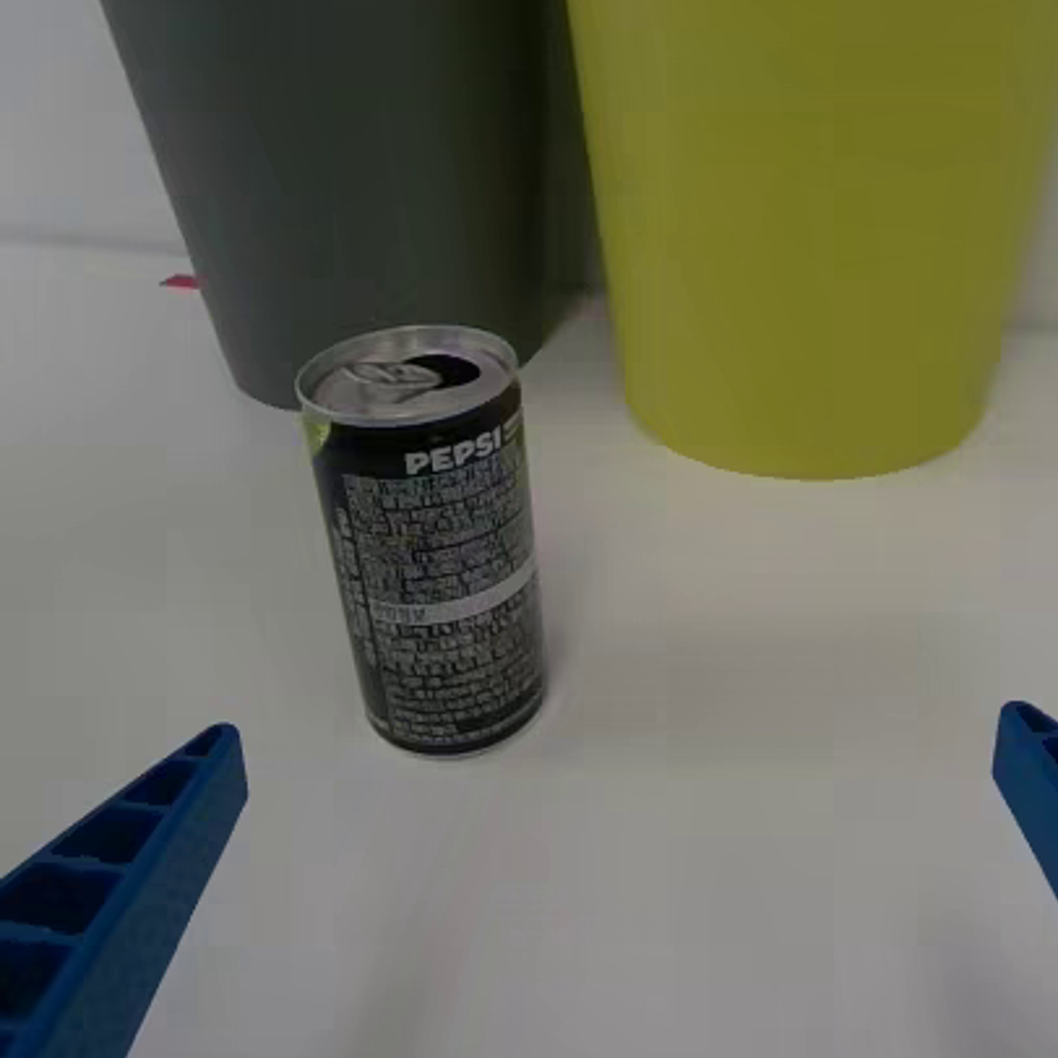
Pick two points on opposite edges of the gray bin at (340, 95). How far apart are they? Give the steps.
Physical span ≈ 16.7 cm
Opposite edges: (145, 123), (547, 92)
Span in the image = √((547 − 145)² + (123 − 92)²) = 403 px
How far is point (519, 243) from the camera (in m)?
0.47
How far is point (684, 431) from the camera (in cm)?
40.7
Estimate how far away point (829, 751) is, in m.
0.27
